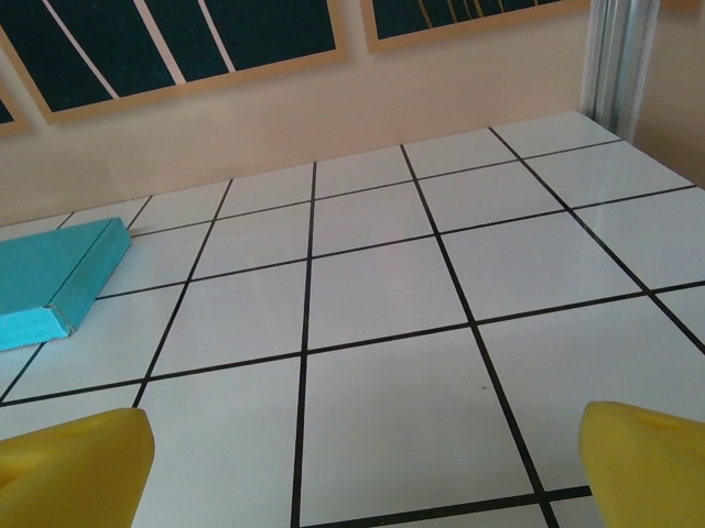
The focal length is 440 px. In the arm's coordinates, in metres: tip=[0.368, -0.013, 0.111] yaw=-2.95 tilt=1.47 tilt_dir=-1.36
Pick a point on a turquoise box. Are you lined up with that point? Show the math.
Turquoise box: at (55, 272)
Where the gripper would land if lowered vertically: below the image
Error right in the image: about -0.254 m
Error up in the image: about 0.226 m
Image right, in the arm's axes = (cos(yaw), sin(yaw)) = (cos(-2.95), sin(-2.95)) = (-0.982, -0.190)
Image up, in the arm's axes = (-sin(yaw), cos(yaw)) = (0.190, -0.982)
Move = error right * image right + error up * image up = -0.254 * (-0.982, -0.190) + 0.226 * (0.190, -0.982) = (0.292, -0.174) m
Target = tip + move = (0.368, -0.013) + (0.292, -0.174) = (0.660, -0.187) m
Distance to move = sqrt(0.292^2 + (-0.174)^2) = 0.340 m
Lined up (within 0.02 m)? 0.340 >= 0.02, so no
